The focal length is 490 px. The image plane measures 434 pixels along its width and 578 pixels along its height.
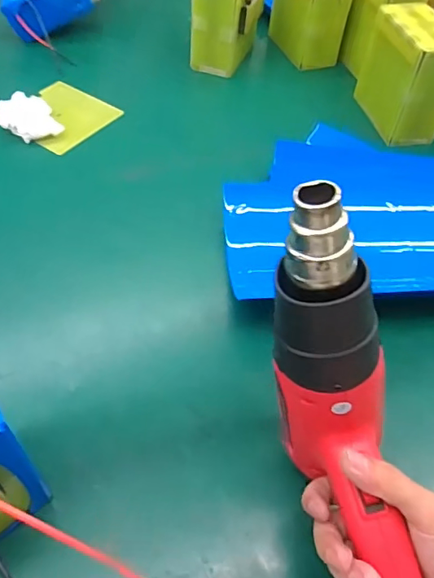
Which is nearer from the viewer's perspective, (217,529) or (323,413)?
(323,413)

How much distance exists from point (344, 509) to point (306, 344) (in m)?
0.117

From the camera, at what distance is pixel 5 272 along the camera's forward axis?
55.2 centimetres

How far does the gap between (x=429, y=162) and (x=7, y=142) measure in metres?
0.552

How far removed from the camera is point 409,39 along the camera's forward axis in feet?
2.037

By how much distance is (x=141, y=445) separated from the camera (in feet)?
1.442

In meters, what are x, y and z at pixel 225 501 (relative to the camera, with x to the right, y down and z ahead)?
(0.007, 0.170, 0.410)

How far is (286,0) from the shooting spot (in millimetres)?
800

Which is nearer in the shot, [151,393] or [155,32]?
[151,393]

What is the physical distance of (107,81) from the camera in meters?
0.799

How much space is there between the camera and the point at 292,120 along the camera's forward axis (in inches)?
30.50

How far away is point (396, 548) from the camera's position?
309 mm

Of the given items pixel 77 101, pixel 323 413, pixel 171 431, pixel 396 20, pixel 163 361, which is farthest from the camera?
pixel 77 101

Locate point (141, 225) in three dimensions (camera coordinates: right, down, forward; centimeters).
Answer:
(-9.6, -8.1, 61.8)

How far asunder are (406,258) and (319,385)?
0.943 feet

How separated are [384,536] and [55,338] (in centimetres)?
34.8

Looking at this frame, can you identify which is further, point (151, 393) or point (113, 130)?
point (113, 130)

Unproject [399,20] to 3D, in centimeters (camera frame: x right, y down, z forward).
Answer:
(24.4, -35.9, 64.6)

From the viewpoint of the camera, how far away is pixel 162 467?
42.9 centimetres

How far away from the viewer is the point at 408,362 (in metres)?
0.479

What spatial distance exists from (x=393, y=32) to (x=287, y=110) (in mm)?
198

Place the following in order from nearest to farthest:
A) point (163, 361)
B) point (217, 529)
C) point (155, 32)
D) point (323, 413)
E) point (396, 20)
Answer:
point (323, 413) < point (217, 529) < point (163, 361) < point (396, 20) < point (155, 32)
